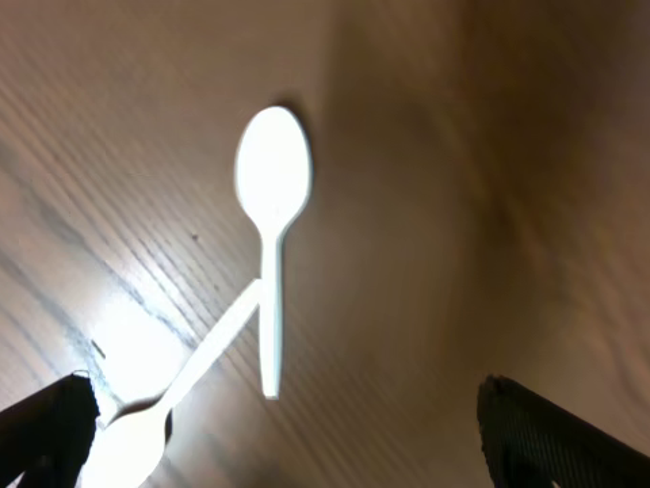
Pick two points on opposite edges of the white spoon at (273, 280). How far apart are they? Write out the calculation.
True span ~ 17.1 cm
Edges: (273, 107), (273, 397)
Span in the image = 397 - 107 = 290 px
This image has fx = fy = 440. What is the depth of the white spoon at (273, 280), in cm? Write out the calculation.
Depth = focal length * true span / span in the image = 440 * 17.1 / 290 = 25.9 cm
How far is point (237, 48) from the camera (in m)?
0.234
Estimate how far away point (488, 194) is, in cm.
25.0
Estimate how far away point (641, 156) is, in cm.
24.6
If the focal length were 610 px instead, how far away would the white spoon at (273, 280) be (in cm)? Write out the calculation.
Depth = focal length * true span / span in the image = 610 * 17.1 / 290 = 36.0 cm
